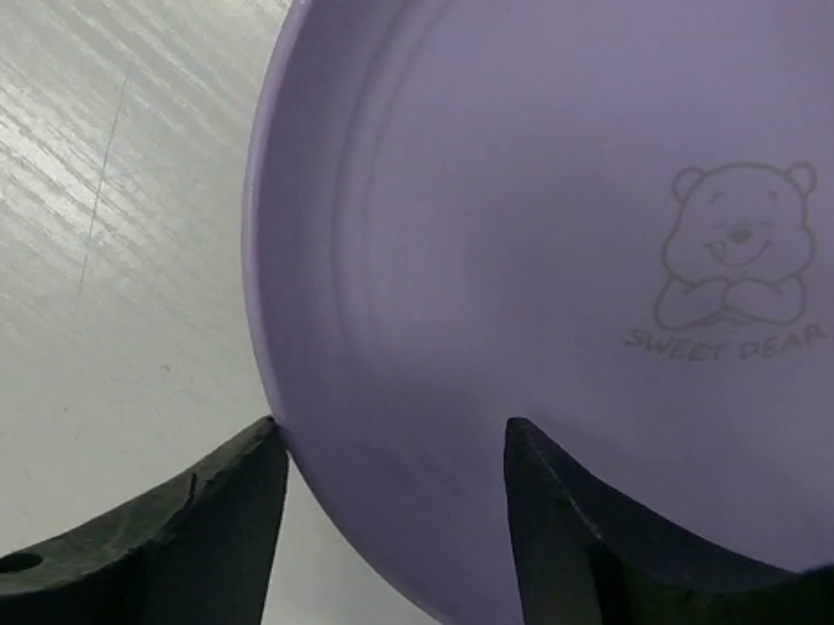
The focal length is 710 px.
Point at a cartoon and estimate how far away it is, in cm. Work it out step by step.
Location: (738, 249)
Edge pixels: (734, 163), (734, 322)
Apparent size = 322 - 163 = 159 px
Actual size: about 3.3 cm
Distance = focal length * actual size / apparent size = 710 * 3.3 / 159 = 14.7 cm
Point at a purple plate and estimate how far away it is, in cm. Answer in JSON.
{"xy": [624, 184], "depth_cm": 13.9}
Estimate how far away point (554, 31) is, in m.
0.13
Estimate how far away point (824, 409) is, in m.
0.16
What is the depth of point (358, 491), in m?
0.15
